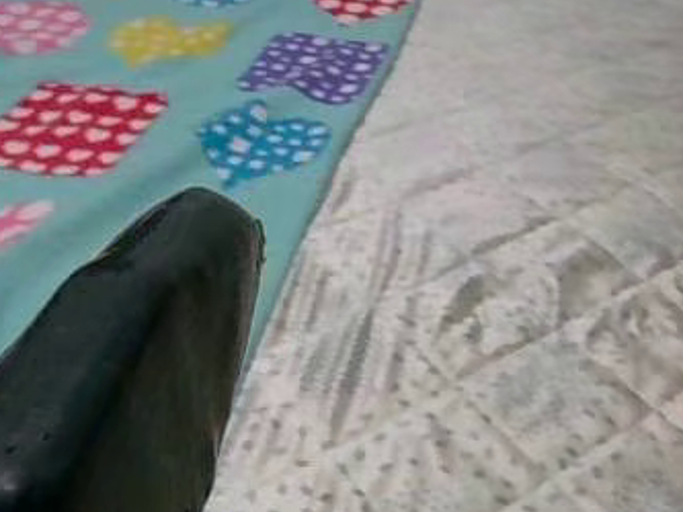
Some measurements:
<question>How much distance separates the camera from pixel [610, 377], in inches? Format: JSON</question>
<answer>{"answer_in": 22.5}</answer>
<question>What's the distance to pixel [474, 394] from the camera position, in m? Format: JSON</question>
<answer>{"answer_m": 0.564}</answer>
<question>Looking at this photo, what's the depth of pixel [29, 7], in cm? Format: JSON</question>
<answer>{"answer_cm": 95.5}</answer>
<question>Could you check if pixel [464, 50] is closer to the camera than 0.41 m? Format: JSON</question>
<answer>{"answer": false}</answer>
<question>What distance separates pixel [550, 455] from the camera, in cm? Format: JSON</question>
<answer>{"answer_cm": 52.7}</answer>
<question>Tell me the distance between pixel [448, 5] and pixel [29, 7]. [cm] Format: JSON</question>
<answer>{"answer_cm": 47.2}</answer>
